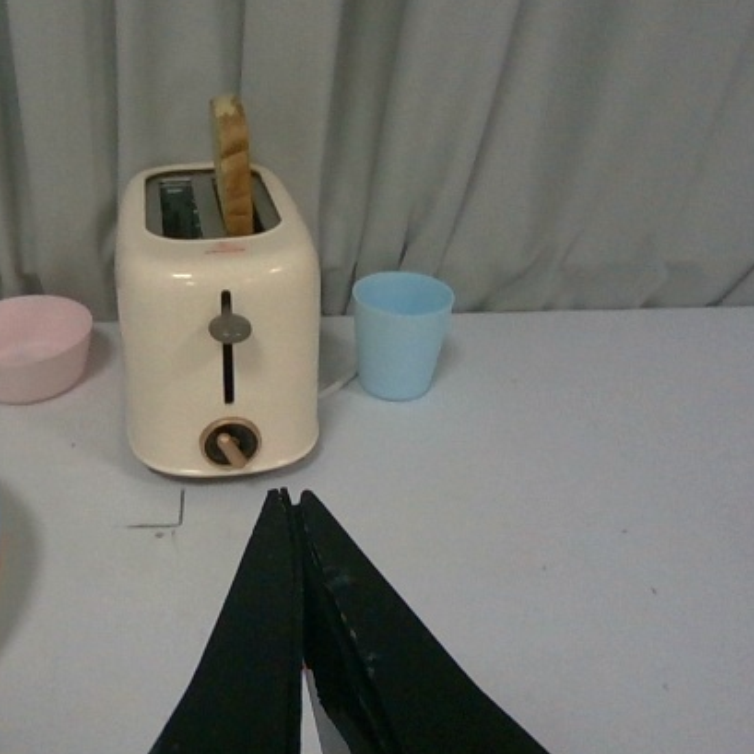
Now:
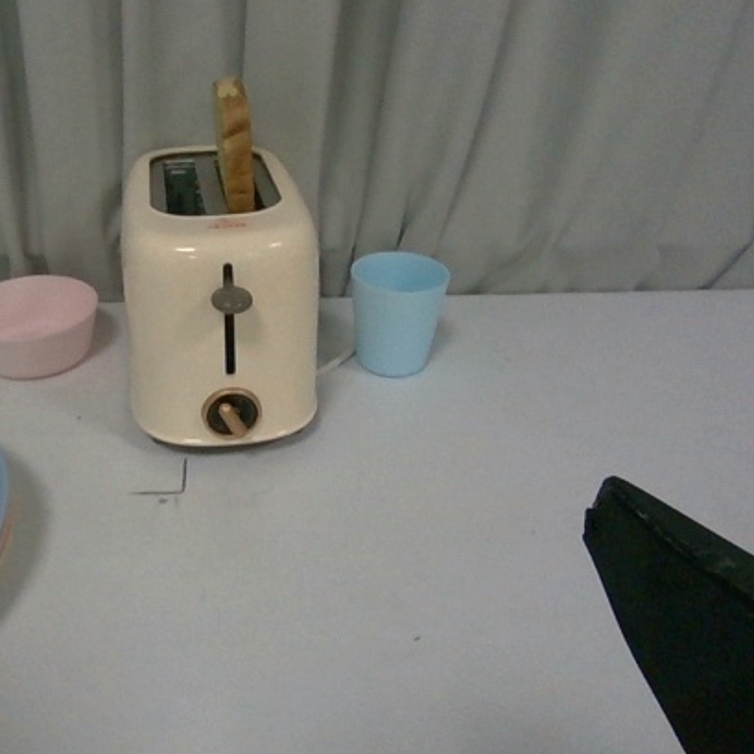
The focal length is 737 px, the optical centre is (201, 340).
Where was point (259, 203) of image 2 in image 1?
[257, 225]
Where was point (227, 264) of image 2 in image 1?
[225, 291]
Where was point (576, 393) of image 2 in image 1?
[584, 417]
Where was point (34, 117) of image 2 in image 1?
[26, 133]
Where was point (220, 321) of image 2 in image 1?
[218, 350]
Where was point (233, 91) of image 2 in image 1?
[230, 109]
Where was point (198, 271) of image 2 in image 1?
[195, 299]
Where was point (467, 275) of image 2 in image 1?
[471, 293]
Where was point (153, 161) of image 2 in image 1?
[149, 179]
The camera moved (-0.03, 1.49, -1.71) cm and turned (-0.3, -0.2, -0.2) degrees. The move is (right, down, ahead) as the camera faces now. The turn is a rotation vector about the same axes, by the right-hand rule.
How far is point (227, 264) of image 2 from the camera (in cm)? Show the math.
Same point in image 1: (225, 291)
Lens distortion: small
Corrected for the turn = (225, 291) rotated by (0.3, 0.2, 0.2) degrees = (228, 287)
Disparity in y = 287 - 264 = 23 px
Pixels from centre = 287 - 340 = -53 px
Depth = (focal length × move down - pixels from centre × move ahead) / disparity = (737 × 1.49 - (-53) × (-1.71)) / 23 = (1098.13 - 90.63) / 23 = 1007.5 / 23 = 43.8 cm
